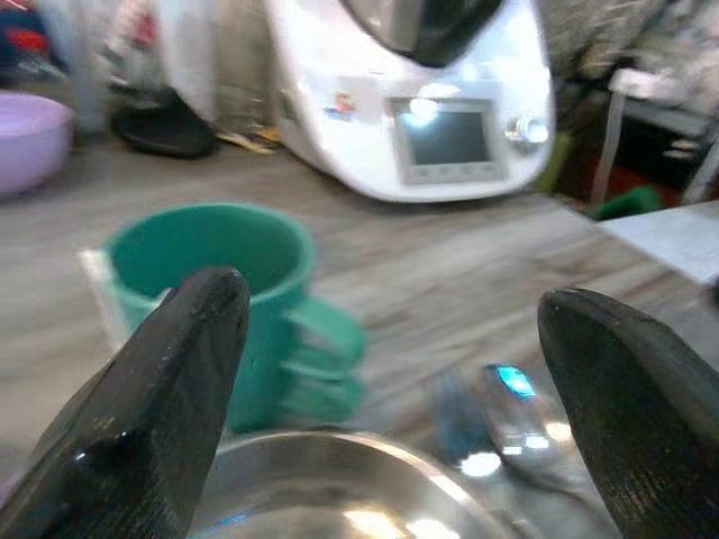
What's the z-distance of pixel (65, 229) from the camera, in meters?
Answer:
~0.35 m
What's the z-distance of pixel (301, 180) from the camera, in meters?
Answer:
~0.48 m
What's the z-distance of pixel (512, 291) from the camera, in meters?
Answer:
~0.35 m
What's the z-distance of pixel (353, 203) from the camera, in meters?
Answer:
~0.44 m
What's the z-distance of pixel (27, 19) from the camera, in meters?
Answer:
~0.43 m
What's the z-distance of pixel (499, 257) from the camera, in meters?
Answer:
~0.39 m
